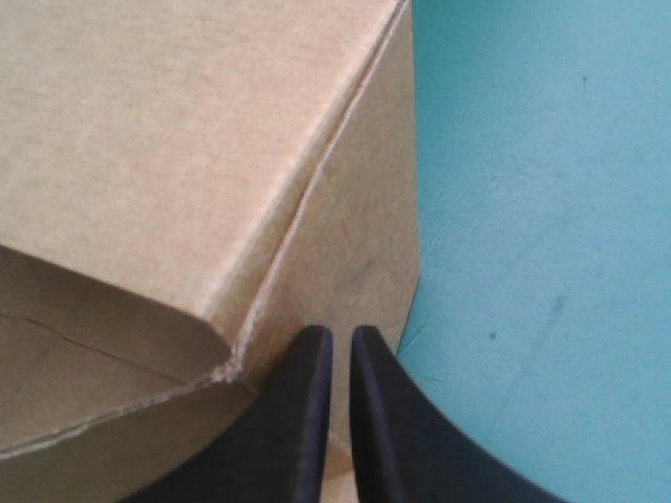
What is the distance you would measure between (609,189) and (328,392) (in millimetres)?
249

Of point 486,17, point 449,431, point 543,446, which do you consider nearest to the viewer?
point 449,431

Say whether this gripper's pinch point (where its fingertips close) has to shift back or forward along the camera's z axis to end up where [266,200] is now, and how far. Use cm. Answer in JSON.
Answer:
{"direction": "back", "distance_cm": 3.0}

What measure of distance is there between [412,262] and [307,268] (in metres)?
0.145

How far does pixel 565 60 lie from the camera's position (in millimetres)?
325

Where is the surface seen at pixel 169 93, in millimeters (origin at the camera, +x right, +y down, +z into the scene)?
(-34, -27, 106)

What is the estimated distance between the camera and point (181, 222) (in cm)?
9.1

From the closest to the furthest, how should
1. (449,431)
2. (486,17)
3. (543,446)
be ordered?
1. (449,431)
2. (543,446)
3. (486,17)

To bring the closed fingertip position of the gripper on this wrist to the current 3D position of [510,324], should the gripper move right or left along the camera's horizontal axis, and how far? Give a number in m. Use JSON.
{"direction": "right", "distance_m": 0.090}

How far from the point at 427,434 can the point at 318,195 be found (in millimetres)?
50

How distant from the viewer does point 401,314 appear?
0.845 ft

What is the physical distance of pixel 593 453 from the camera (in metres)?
0.244

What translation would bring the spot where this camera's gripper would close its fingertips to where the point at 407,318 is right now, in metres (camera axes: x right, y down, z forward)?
(0.038, 0.017, 0.159)

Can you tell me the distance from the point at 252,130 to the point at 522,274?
0.220m

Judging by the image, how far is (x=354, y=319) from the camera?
16.4 cm

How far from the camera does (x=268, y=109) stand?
0.103m

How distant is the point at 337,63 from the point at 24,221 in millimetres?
67

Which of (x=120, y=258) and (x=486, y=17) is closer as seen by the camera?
(x=120, y=258)

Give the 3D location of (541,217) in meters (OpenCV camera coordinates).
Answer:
(0.116, -0.005, 0.291)

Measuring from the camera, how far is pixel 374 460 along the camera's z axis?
6.8 cm

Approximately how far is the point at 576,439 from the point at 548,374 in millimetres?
31

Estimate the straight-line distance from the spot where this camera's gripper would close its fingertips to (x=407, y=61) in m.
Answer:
0.081

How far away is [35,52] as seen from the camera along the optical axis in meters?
0.117

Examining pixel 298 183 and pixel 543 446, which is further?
pixel 543 446

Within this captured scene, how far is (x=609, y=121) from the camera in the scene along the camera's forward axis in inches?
12.01

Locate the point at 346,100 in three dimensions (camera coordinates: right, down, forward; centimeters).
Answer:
(0.3, -2.6, 10.7)

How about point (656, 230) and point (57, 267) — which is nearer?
point (57, 267)
